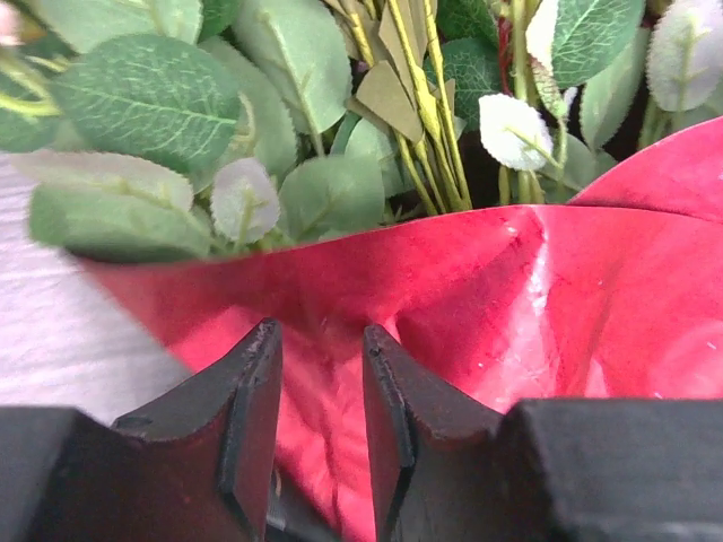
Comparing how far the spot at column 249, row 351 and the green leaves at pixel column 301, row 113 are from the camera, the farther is the green leaves at pixel column 301, row 113.
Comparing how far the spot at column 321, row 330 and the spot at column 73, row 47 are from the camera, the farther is the spot at column 321, row 330.
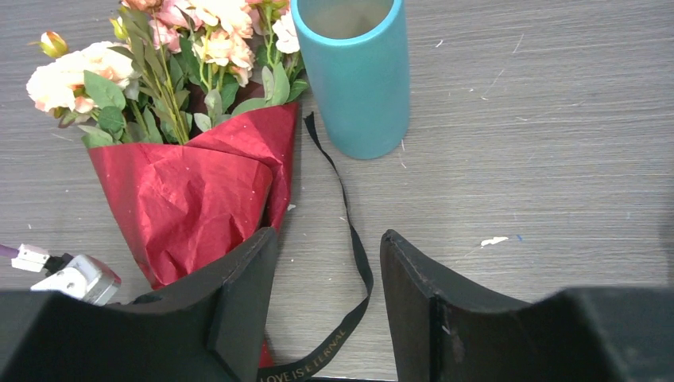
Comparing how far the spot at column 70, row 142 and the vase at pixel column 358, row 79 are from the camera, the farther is the spot at column 70, row 142.
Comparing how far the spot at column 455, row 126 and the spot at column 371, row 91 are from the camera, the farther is the spot at column 455, row 126.
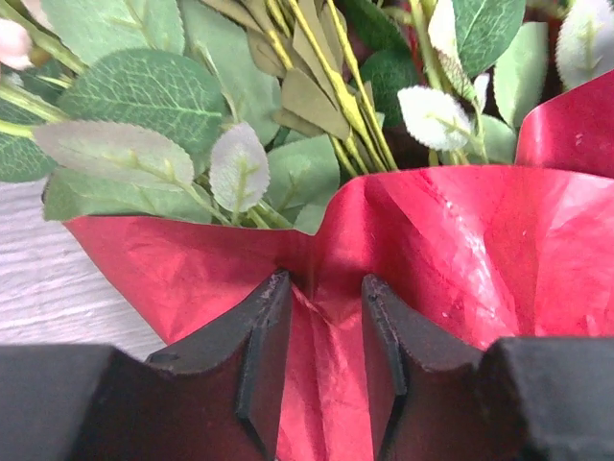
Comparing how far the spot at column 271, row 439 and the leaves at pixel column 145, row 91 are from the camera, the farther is the leaves at pixel column 145, row 91.
